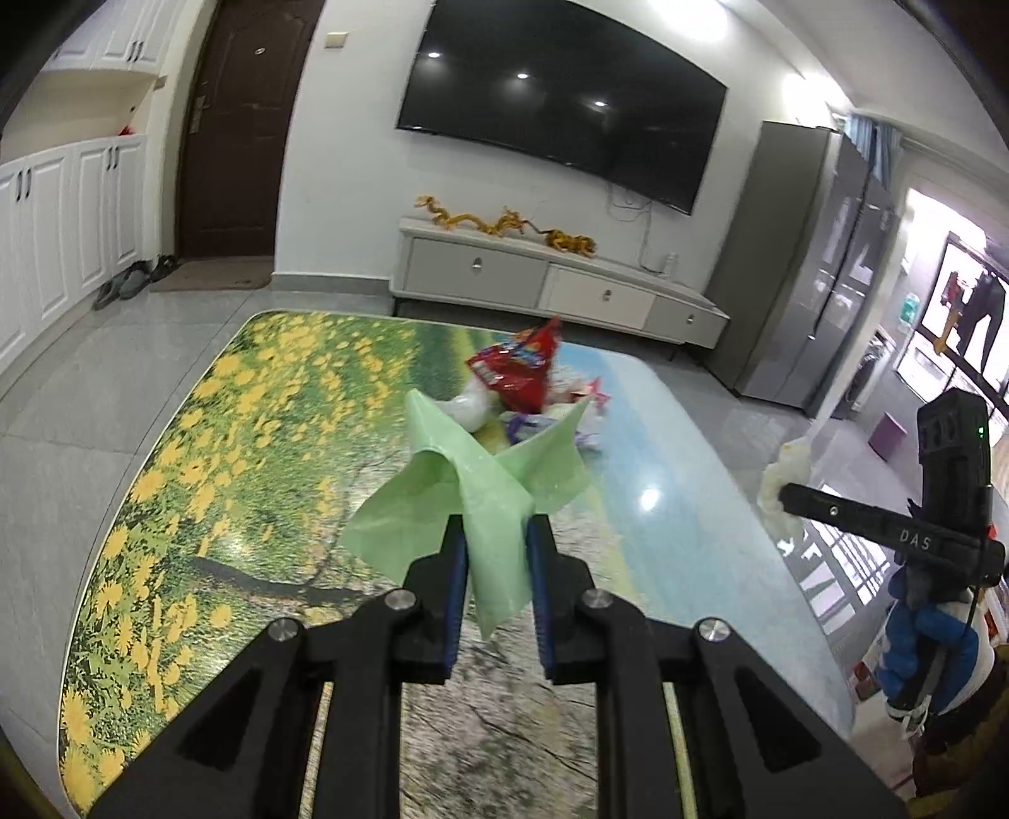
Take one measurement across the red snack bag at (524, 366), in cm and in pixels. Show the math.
True span ~ 6.8 cm
Edge pixels: (512, 339), (543, 406)
Span in the image = sqrt((543 - 512)**2 + (406 - 339)**2) = 74 px
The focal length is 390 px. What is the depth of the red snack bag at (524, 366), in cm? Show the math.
Depth = focal length * true span / span in the image = 390 * 6.8 / 74 = 35.8 cm
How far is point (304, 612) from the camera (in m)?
0.181
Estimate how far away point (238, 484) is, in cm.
23.4
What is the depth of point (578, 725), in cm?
16.2
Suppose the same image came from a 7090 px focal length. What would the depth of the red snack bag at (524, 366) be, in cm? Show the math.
Depth = focal length * true span / span in the image = 7090 * 6.8 / 74 = 651.5 cm
